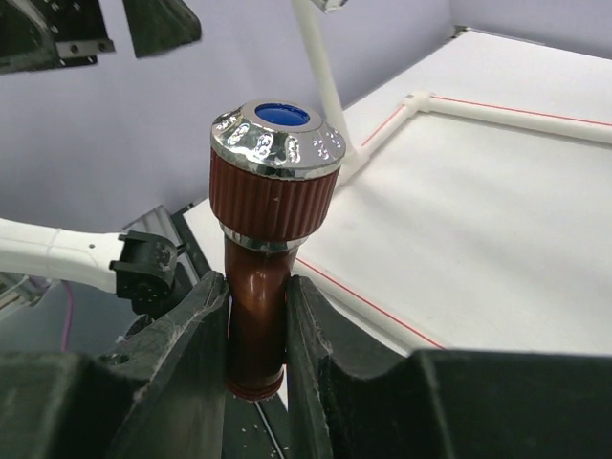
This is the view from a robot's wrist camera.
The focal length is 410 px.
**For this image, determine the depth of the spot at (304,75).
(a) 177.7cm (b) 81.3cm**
b

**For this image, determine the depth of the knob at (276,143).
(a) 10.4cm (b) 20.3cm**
a

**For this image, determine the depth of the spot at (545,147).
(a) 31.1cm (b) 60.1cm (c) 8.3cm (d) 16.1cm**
b

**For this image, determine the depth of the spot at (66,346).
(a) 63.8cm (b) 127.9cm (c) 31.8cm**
a

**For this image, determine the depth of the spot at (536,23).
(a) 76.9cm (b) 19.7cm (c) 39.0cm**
a

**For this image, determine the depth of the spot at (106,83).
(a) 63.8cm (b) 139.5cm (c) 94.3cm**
a

